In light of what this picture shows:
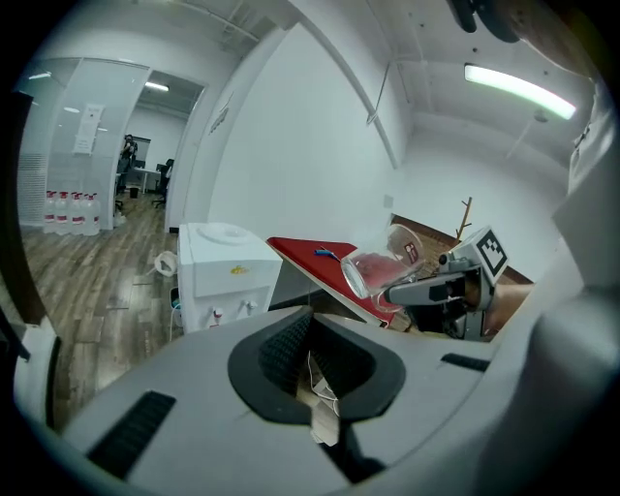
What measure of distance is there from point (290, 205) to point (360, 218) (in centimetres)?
113.7

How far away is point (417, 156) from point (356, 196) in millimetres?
1684

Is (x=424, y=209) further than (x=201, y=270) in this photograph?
Yes

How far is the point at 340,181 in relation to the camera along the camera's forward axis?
122.9 cm

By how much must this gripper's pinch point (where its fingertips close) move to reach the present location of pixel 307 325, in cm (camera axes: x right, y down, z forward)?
(-1.0, 0.2, -1.4)

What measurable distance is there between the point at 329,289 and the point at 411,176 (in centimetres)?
251.8

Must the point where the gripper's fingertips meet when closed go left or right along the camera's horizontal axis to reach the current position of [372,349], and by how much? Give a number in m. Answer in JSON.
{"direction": "right", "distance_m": 0.020}

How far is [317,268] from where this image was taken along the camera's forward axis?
724mm

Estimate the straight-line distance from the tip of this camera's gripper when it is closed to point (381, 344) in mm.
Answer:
57

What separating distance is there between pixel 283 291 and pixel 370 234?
1684 mm

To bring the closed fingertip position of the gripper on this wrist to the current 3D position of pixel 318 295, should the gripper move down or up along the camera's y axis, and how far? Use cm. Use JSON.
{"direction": "down", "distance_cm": 57.2}

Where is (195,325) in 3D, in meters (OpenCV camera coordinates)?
(-0.344, 0.235, 0.336)

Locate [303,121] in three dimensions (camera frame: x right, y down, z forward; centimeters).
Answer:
(-4.5, -76.2, 73.5)

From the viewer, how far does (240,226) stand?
2.502 ft

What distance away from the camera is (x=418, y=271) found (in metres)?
0.164

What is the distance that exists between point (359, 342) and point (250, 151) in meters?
0.831

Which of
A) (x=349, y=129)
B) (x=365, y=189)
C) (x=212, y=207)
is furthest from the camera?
(x=365, y=189)

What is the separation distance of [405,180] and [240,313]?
2814 mm

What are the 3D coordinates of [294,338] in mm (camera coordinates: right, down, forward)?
(-10, 57, 81)

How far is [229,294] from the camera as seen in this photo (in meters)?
0.402

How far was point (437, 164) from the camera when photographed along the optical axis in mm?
1755

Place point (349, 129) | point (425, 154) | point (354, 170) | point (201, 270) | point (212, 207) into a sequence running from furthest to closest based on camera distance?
point (425, 154)
point (354, 170)
point (349, 129)
point (212, 207)
point (201, 270)

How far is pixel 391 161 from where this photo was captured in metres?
1.842

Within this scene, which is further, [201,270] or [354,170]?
[354,170]

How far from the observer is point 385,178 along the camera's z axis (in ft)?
6.147

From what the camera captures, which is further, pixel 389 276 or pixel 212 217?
pixel 212 217

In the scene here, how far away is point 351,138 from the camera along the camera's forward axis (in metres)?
1.079
